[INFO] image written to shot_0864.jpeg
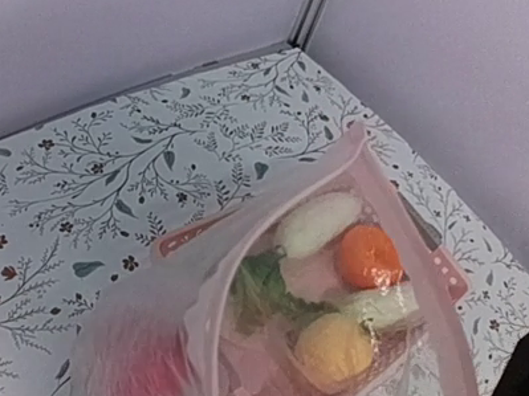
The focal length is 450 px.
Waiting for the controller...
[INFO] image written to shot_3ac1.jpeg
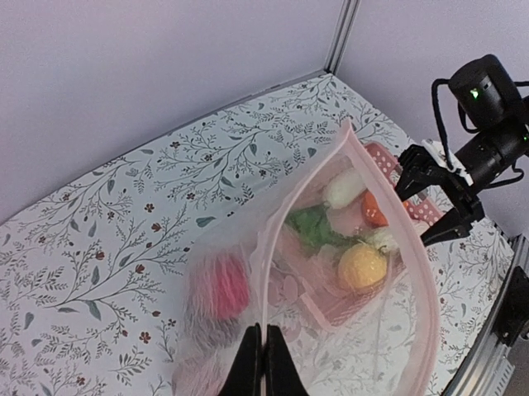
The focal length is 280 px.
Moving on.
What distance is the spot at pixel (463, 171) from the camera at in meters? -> 0.25
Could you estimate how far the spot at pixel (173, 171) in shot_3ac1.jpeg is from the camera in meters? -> 0.50
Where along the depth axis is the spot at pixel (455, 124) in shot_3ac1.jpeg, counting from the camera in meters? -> 0.57
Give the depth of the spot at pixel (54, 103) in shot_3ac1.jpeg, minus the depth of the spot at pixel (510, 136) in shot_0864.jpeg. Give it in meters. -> -0.30
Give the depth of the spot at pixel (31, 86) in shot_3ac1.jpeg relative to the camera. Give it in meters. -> 0.29
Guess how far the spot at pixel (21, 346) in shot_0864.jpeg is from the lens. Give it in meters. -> 0.36
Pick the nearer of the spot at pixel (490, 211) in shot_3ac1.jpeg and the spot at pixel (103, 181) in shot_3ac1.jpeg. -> spot at pixel (103, 181) in shot_3ac1.jpeg
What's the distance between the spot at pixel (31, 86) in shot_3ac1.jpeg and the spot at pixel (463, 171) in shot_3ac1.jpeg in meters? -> 0.57
